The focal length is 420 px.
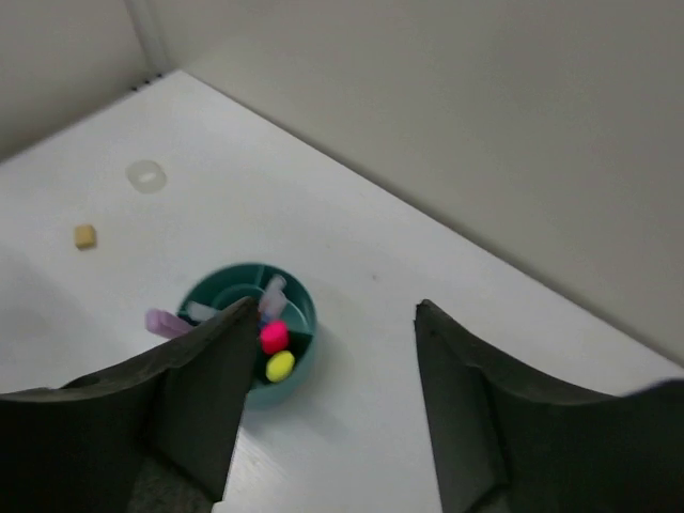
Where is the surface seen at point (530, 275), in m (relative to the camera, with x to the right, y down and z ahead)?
(0.265, 0.032, 0.619)

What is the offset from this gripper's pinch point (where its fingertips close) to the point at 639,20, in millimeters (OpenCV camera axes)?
(245, -212, 195)

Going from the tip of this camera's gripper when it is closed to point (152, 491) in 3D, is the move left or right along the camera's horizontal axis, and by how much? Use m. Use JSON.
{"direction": "left", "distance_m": 0.030}

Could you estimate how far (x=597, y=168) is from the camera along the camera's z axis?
1.475ft

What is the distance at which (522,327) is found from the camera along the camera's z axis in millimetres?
564

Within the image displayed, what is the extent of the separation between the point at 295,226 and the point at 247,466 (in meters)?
0.33

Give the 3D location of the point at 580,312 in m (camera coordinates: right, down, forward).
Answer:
(0.321, 0.083, 0.583)

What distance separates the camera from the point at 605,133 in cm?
42.0

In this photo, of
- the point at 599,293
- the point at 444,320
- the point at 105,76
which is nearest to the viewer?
the point at 444,320

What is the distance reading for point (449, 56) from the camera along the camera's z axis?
46.8cm

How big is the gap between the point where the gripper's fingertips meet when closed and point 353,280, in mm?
435

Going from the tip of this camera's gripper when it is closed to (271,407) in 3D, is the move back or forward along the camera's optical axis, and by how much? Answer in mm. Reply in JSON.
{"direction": "forward", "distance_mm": 333}

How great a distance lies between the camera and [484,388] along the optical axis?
7.4 cm

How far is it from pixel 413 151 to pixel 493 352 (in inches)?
21.14

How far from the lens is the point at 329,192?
670mm

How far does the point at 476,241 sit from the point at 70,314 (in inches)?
22.37

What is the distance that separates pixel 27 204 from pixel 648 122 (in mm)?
791

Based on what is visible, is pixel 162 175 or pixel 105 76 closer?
pixel 162 175

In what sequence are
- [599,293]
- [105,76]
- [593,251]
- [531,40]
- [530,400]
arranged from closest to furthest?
[530,400] < [531,40] < [593,251] < [599,293] < [105,76]

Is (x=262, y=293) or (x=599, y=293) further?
(x=599, y=293)

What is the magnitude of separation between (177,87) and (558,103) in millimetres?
671

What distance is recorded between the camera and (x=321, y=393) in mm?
495

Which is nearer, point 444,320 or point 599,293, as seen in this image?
point 444,320

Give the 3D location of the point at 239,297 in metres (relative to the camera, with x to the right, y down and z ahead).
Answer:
(-0.116, 0.046, 0.437)

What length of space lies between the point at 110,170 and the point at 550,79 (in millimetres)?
633

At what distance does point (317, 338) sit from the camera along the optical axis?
21.00 inches

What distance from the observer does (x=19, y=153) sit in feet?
2.17
